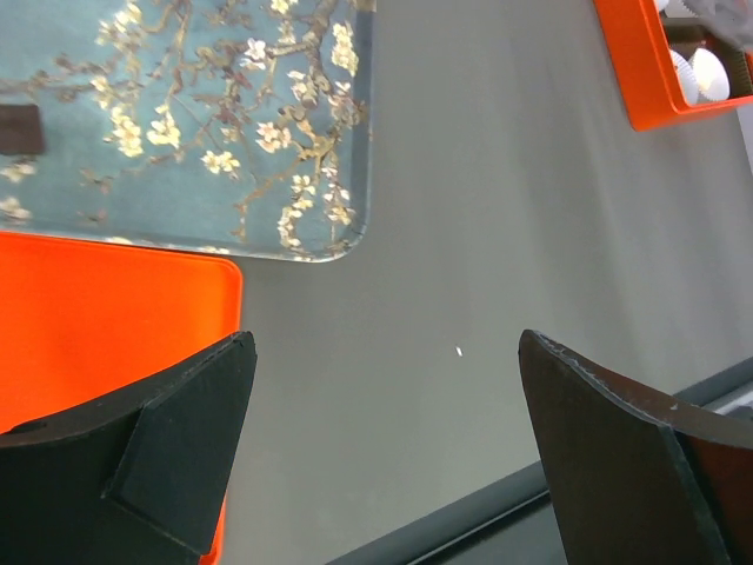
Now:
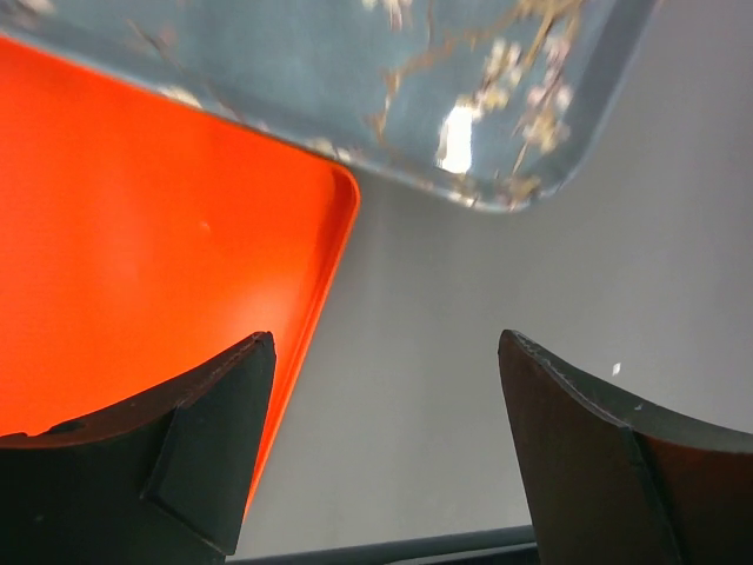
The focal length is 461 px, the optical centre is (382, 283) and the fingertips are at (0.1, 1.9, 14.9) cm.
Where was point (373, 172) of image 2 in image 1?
[243, 256]
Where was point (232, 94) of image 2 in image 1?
[148, 234]
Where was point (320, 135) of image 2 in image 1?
[207, 245]
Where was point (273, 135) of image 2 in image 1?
[178, 250]
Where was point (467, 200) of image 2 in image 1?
[306, 259]
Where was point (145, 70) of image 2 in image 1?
[94, 233]
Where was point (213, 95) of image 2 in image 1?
[137, 236]
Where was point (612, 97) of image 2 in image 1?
[369, 186]
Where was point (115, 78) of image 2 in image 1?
[78, 239]
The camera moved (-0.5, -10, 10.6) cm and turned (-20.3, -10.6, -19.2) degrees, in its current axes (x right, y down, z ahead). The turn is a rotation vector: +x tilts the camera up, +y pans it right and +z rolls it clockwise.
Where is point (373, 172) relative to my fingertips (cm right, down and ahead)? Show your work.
In image 1: (243, 256)
Lens distortion: small
Without the rotation = (243, 256) rotated by (20.3, 10.6, 19.2) degrees = (368, 53)
Shift in y = 53 - 172 = -119 px
Pixels from centre = 53 - 283 = -230 px
Depth = (focal length * move down - pixels from centre * move ahead) / shift = (461 * (-10) - (-230) * 10.6) / (-119) = (-4610 - (-2438)) / (-119) = -2172 / (-119) = 18.3 cm
Right of the camera = (x - centre x) * depth / focal length = (373 - 382) * 18.3 / 461 = -0.4 cm
Down from the camera = (y - centre y) * depth / focal length = (172 - 283) * 18.3 / 461 = -4.4 cm
From the fingertips = (right, down, depth) - fingertips = (-0.4, -4.4, 18.3) - (0.1, 1.9, 14.9) = (-0.5, -6.3, 3.4) cm
Between the fingers? no
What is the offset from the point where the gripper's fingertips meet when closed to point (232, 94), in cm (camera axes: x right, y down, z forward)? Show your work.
In image 1: (148, 234)
Lens distortion: small
Without the rotation = (148, 234) rotated by (20.3, 10.6, 19.2) degrees = (281, -1)
Shift in y = -1 - 94 = -95 px
Pixels from centre = -1 - 283 = -284 px
Depth = (focal length * move down - pixels from centre * move ahead) / shift = (461 * (-10) - (-284) * 10.6) / (-95) = (-4610 - (-3010.4)) / (-95) = -1599.6 / (-95) = 16.8 cm
Right of the camera = (x - centre x) * depth / focal length = (232 - 382) * 16.8 / 461 = -5.5 cm
Down from the camera = (y - centre y) * depth / focal length = (94 - 283) * 16.8 / 461 = -6.9 cm
From the fingertips = (right, down, depth) - fingertips = (-5.5, -6.9, 16.8) - (0.1, 1.9, 14.9) = (-5.6, -8.8, 1.9) cm
Between the fingers? no
